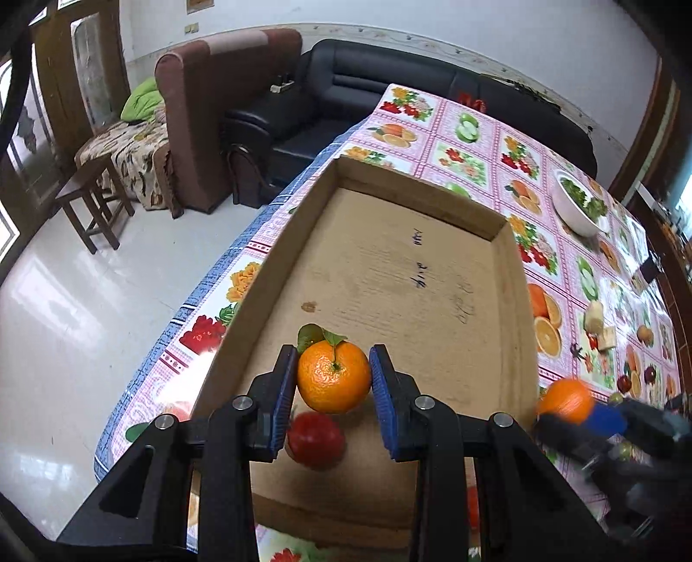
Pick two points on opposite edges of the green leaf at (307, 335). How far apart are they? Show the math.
True size ≈ 1.3 cm
Edges: (297, 342), (321, 327)
Size in the image = √((321 - 297)² + (342 - 327)²) = 28 px
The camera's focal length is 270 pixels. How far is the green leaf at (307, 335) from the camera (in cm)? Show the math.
Depth = focal length × true size / size in the image = 270 × 1.3 / 28 = 12.5 cm
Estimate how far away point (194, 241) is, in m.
1.235
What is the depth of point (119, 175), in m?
1.187
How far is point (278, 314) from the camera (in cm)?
19.0
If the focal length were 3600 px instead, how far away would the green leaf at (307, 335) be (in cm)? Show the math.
Depth = focal length × true size / size in the image = 3600 × 1.3 / 28 = 167.1 cm
